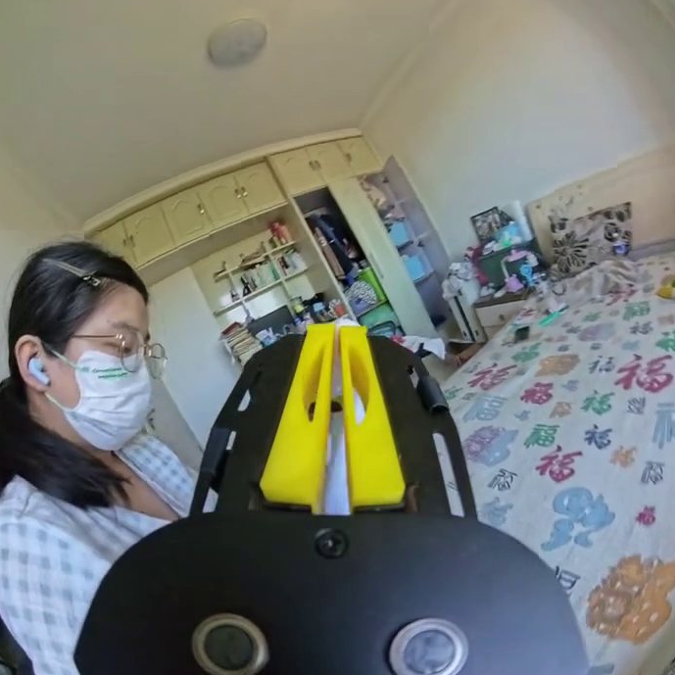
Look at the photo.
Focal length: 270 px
Input: Quick one: depth of point 167,429 (meters)?
Output: 2.26
Input: Say whether point 210,262 is located less than 6 meters from the camera that shot this.
Output: Yep.
Input: More than 2 meters between the camera and point 525,307?
Output: Nope.
Input: How far does point 511,457 lie from the point of view of this shot (meters)?
Output: 0.63
Input: Need to know the nearer one: point 420,456 or point 457,382.
Output: point 420,456
